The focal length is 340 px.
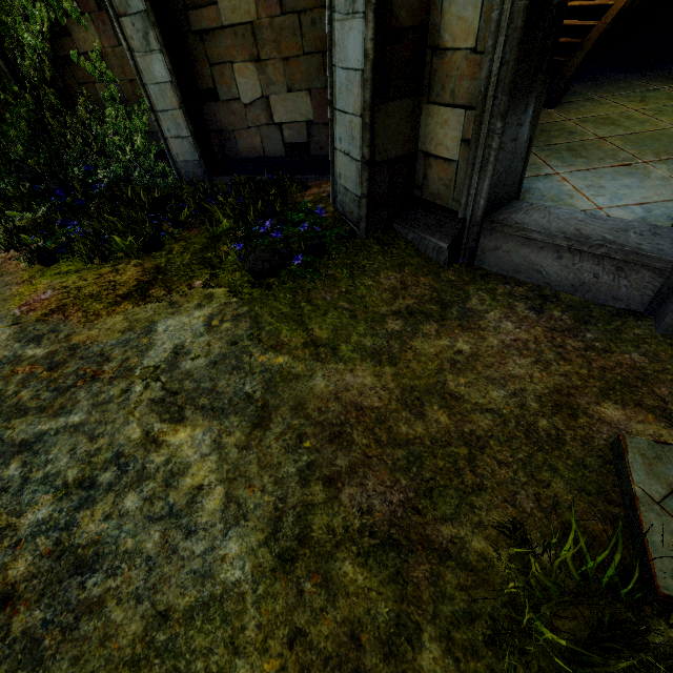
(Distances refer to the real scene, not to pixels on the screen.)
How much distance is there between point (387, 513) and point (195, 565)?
3.84 feet

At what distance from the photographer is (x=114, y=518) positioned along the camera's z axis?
2164mm

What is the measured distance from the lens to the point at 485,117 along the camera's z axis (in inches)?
118

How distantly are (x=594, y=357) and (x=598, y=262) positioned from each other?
93 centimetres

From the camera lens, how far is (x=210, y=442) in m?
2.48

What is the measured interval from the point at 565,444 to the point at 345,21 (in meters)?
4.08

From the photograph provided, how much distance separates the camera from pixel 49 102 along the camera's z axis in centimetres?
646

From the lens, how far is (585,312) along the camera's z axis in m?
3.19

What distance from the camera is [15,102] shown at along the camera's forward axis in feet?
19.4

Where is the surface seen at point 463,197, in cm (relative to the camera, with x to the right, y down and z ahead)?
(132, -145, 350)

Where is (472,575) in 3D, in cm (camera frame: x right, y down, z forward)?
(73, 128, 180)

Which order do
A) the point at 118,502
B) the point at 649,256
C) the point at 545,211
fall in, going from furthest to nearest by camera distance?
1. the point at 545,211
2. the point at 649,256
3. the point at 118,502

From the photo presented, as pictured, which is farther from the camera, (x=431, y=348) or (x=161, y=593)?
(x=431, y=348)

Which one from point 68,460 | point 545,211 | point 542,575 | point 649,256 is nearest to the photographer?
point 542,575

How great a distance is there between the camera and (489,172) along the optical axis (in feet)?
10.6

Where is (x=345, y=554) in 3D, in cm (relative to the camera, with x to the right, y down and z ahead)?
(5, 126, 194)

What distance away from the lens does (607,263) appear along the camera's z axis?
301 centimetres

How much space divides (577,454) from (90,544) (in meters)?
3.11

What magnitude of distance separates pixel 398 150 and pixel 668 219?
9.82 ft

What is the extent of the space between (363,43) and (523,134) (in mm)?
1734

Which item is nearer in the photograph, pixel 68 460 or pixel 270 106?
pixel 68 460

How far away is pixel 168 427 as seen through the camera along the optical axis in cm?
256

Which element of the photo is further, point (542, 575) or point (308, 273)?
point (308, 273)
